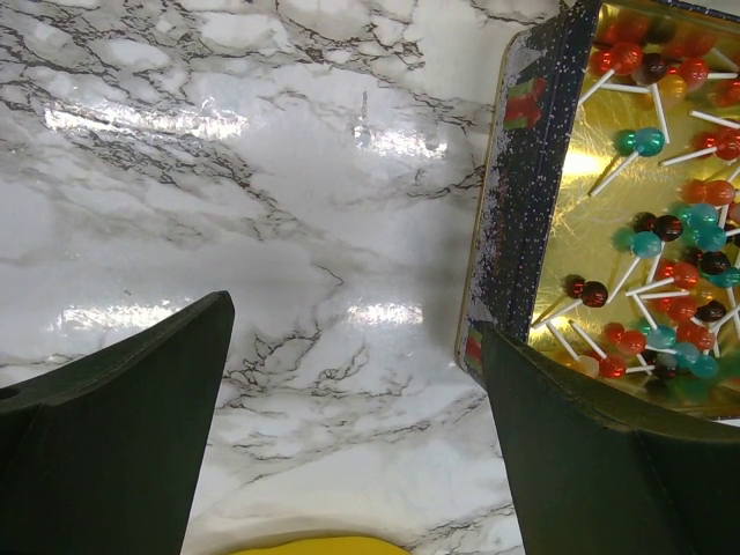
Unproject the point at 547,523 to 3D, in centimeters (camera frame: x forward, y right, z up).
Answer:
(9.7, 3.8, -5.2)

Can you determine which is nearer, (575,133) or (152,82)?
(152,82)

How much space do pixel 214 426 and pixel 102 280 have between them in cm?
8.4

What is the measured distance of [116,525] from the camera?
85 millimetres

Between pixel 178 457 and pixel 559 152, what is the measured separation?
0.157m

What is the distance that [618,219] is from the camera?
0.236 m

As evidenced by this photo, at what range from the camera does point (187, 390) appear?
118 millimetres

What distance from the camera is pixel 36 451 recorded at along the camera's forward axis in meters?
0.065

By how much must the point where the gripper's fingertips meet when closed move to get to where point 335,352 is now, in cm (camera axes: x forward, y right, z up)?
(7.3, -1.2, -1.5)

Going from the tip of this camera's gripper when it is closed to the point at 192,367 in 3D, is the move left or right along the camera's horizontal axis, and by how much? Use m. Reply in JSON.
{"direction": "left", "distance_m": 0.042}

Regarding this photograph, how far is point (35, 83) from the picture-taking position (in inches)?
6.53

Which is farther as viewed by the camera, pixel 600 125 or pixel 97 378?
pixel 600 125

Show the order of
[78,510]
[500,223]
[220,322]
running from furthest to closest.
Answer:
[500,223] → [220,322] → [78,510]

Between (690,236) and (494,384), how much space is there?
18.8cm

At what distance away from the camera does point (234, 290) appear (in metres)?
0.203

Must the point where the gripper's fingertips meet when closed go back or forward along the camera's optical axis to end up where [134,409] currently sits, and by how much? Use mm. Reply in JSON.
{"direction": "back", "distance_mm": 57}

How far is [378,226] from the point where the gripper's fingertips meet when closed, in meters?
0.077

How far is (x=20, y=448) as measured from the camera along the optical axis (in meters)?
0.062

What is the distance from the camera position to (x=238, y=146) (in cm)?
18.8

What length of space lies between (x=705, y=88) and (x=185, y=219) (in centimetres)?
26.1

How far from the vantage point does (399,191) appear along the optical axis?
20.9cm

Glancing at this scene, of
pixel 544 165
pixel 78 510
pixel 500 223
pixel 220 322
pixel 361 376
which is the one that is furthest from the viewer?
pixel 361 376

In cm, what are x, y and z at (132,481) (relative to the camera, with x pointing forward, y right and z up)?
(9.1, -4.9, -4.0)

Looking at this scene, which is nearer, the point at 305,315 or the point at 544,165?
the point at 544,165

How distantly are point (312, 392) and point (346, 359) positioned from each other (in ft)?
0.078

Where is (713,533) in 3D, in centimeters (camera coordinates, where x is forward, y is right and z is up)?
(5.5, 4.2, -3.1)

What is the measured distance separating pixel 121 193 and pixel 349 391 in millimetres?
137
